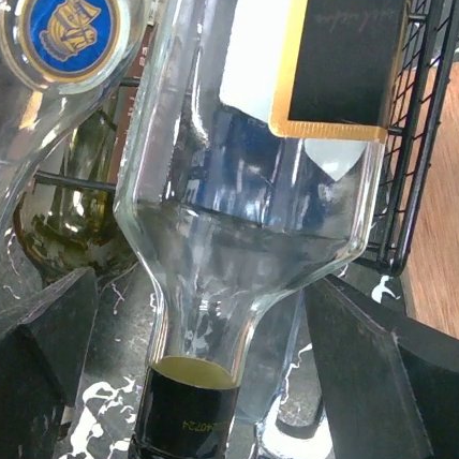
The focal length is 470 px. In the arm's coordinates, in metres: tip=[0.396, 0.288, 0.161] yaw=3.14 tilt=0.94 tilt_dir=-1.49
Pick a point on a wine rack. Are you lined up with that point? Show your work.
Wine rack: pixel (437, 28)
Going straight down, the gripper lands at: (199, 277)
Error right in the picture ≈ 0.081 m
Error up in the picture ≈ 0.083 m
Picture right, in the arm's axes = (cos(yaw), sin(yaw)) = (cos(3.14), sin(3.14)) = (-1.000, 0.002)
Picture up, in the arm's axes = (-sin(yaw), cos(yaw)) = (-0.002, -1.000)
Move = error right * picture right + error up * picture up = 0.081 * (-1.000, 0.002) + 0.083 * (-0.002, -1.000) = (-0.081, -0.083) m
Goal = tip + move = (0.396, 0.288) + (-0.081, -0.083) = (0.315, 0.205) m
Distance to move = sqrt((-0.081)^2 + (-0.083)^2) = 0.116 m
Lined up (within 0.02 m)? 0.116 >= 0.02, so no
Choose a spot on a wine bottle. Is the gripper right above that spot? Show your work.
Wine bottle: pixel (247, 183)
Going straight down, the gripper lands at: (199, 277)
Error right in the picture ≈ 0.016 m
Error up in the picture ≈ 0.024 m
Picture right, in the arm's axes = (cos(yaw), sin(yaw)) = (cos(3.14), sin(3.14)) = (-1.000, 0.002)
Picture up, in the arm's axes = (-sin(yaw), cos(yaw)) = (-0.002, -1.000)
Move = error right * picture right + error up * picture up = 0.016 * (-1.000, 0.002) + 0.024 * (-0.002, -1.000) = (-0.016, -0.024) m
Goal = tip + move = (0.396, 0.288) + (-0.016, -0.024) = (0.380, 0.264) m
Distance to move = sqrt((-0.016)^2 + (-0.024)^2) = 0.029 m
Lined up (within 0.02 m)? 0.029 >= 0.02, so no
